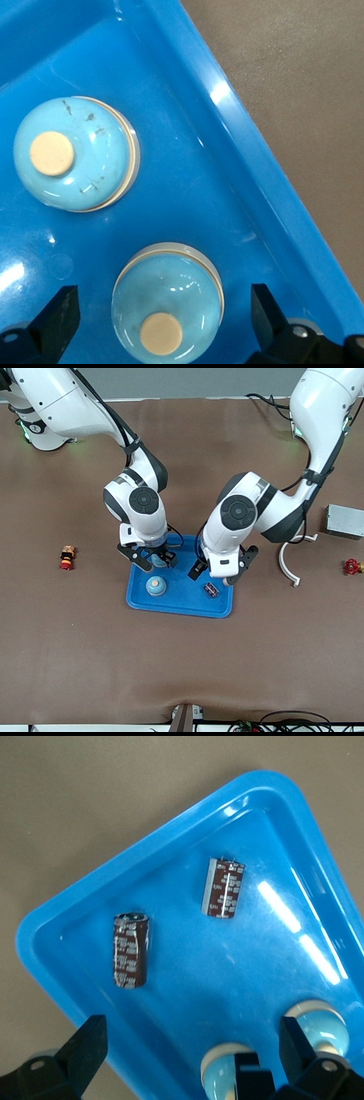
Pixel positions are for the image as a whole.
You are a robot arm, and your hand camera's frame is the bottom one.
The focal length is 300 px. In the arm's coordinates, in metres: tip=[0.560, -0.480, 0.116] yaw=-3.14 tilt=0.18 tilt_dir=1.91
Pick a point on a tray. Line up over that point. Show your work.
Tray: pixel (35, 935)
Spot straight below the gripper: (192, 954)
Gap right in the image ≈ -0.127 m
Gap up in the image ≈ 0.033 m
Image right, in the arm's axes = (cos(yaw), sin(yaw)) = (cos(-3.14), sin(-3.14)) = (-1.000, -0.002)
Image up, in the arm's axes = (-sin(yaw), cos(yaw)) = (0.002, -1.000)
Move = gap right × image right + gap up × image up = -0.127 × (-1.000, -0.002) + 0.033 × (0.002, -1.000) = (0.127, -0.033) m
New position = tip + move = (0.560, -0.480) + (0.127, -0.033) = (0.687, -0.513) m
Length of the move = √(0.127² + (-0.033)²) = 0.131 m
Lined up already (within 0.02 m)? 0.131 ≥ 0.02, so no
